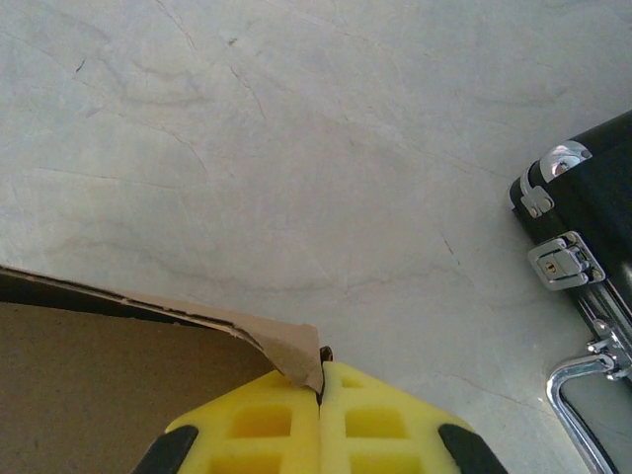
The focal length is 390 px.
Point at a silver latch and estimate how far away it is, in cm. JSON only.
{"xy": [563, 261], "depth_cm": 19.0}
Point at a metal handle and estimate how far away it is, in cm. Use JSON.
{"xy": [571, 369], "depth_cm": 19.6}
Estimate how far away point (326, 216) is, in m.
0.244
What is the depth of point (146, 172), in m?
0.259
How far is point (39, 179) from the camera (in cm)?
26.2
